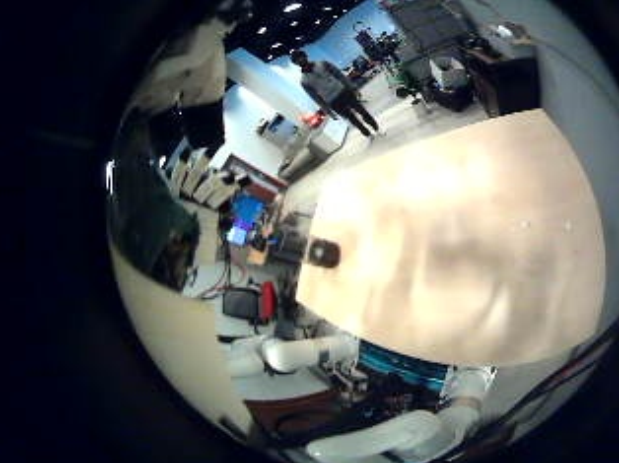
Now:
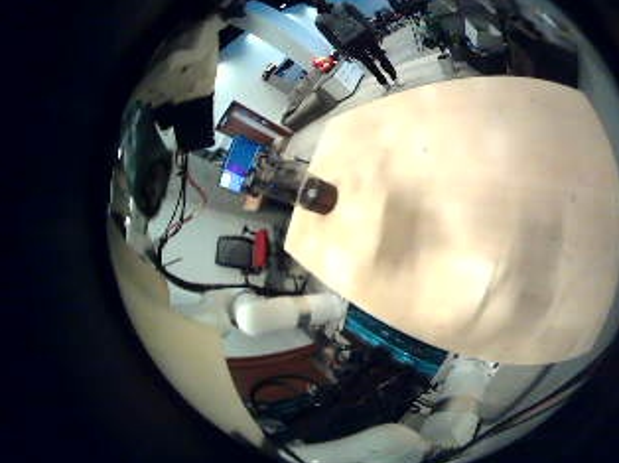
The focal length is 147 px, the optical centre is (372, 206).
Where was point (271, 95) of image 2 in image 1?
[265, 149]
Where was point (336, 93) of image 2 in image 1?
[326, 147]
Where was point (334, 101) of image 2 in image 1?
[325, 154]
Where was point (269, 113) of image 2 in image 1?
[265, 166]
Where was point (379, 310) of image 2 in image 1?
[389, 340]
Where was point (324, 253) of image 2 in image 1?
[334, 301]
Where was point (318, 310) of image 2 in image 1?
[334, 348]
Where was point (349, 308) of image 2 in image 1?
[361, 344]
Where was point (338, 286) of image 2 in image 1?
[349, 326]
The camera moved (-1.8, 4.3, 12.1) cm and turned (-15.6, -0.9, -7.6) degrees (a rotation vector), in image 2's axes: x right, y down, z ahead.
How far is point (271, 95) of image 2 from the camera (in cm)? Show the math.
In image 1: (265, 149)
Lens distortion: too large to triangulate
Estimated depth: about 282.4 cm
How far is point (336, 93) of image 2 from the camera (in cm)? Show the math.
In image 1: (326, 147)
Lens distortion: too large to triangulate
Estimated depth: about 226.6 cm
